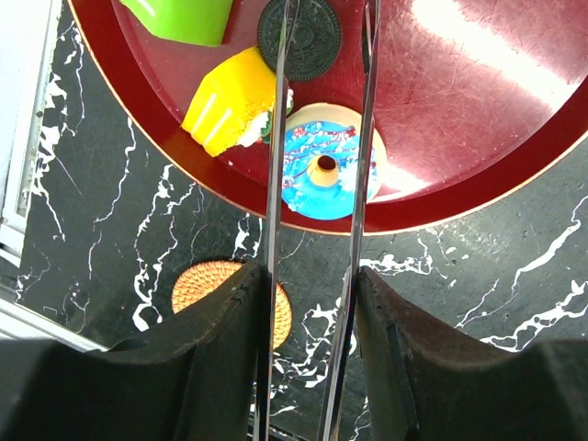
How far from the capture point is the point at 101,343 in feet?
1.252

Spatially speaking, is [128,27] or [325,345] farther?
[325,345]

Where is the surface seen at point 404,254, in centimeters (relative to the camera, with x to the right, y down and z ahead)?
(7.9, 2.5, 27.9)

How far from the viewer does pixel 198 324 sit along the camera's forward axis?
8.8 centimetres

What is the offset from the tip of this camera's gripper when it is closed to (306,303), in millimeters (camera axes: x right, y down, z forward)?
(5, 47, 165)

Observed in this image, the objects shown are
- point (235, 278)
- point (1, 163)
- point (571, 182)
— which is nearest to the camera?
point (235, 278)

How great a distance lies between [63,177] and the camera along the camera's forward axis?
303 millimetres

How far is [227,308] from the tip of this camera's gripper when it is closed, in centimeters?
5.5

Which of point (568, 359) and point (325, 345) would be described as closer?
point (568, 359)

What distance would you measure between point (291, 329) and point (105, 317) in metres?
0.172

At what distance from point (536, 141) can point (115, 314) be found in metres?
0.353

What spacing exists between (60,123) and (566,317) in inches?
15.21

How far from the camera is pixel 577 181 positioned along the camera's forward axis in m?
0.233

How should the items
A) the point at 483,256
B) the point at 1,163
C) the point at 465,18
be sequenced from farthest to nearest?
the point at 1,163, the point at 483,256, the point at 465,18

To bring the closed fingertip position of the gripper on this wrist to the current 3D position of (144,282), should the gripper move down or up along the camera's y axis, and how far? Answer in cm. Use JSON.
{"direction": "down", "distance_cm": 3.2}

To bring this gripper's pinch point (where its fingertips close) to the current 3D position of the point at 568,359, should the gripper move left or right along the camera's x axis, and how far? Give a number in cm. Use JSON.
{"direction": "right", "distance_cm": 1.8}

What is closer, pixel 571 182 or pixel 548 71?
pixel 548 71

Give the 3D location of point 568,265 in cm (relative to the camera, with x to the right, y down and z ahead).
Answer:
(18.7, 3.1, 25.9)

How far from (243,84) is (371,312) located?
0.145 meters

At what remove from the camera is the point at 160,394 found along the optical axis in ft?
0.167

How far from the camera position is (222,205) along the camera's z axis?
0.288 meters

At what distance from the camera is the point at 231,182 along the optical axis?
0.855ft

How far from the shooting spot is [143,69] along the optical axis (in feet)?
0.815

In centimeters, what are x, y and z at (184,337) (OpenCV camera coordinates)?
(-2.2, 2.3, 8.0)

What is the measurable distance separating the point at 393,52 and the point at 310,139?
2.68 inches

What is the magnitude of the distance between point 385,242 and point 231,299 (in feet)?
0.625

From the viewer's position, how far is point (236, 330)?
0.096m
